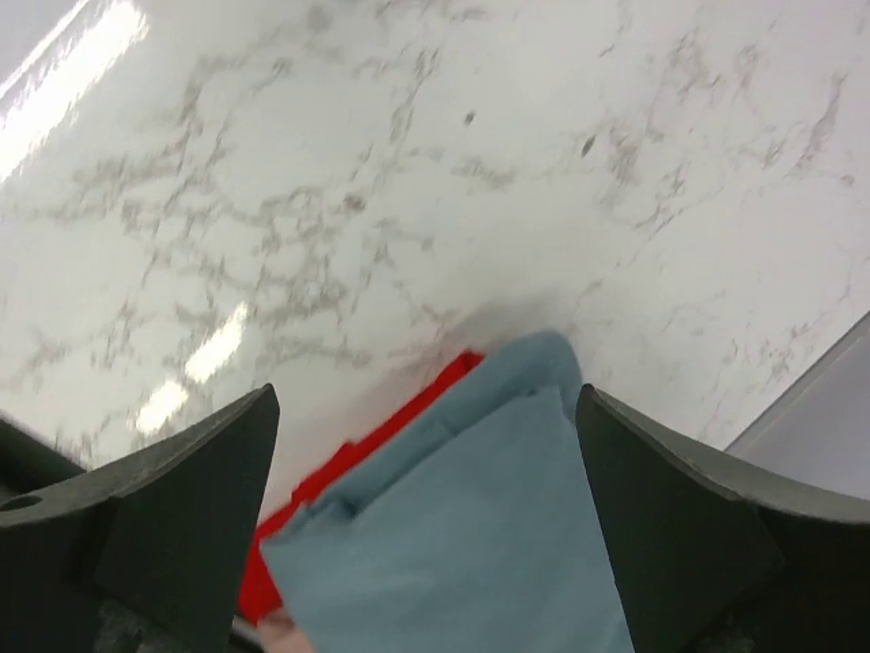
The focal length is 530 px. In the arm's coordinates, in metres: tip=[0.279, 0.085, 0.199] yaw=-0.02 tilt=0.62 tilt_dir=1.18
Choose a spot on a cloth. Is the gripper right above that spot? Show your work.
Cloth: pixel (457, 543)
Spot straight below the gripper: (350, 276)
Gap right in the image ≈ 0.038 m
Gap up in the image ≈ -0.124 m
Image right, in the arm's axes = (cos(yaw), sin(yaw)) = (cos(-0.02), sin(-0.02)) = (1.000, -0.020)
Image up, in the arm's axes = (-sin(yaw), cos(yaw)) = (0.020, 1.000)
Move = gap right × image right + gap up × image up = 0.038 × (1.000, -0.020) + (-0.124) × (0.020, 1.000) = (0.036, -0.125) m
Goal = tip + move = (0.279, 0.085) + (0.036, -0.125) = (0.315, -0.040) m
Distance to move = √(0.036² + (-0.125)²) = 0.130 m
Lined up (within 0.02 m)? 0.130 ≥ 0.02, so no
